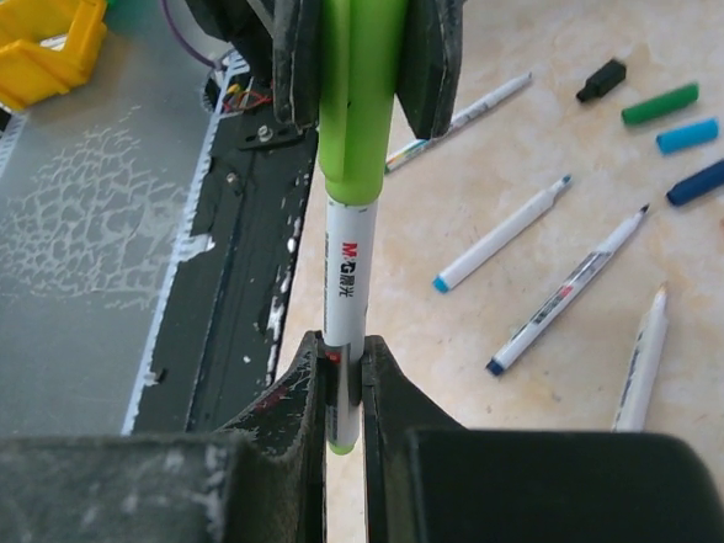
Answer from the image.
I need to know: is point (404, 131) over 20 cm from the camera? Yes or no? Yes.
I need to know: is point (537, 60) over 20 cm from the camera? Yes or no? Yes.
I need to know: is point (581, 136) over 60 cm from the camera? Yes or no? No.
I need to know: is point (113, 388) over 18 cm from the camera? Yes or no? Yes.
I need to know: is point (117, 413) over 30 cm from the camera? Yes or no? Yes.
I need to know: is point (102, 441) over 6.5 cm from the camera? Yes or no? No.
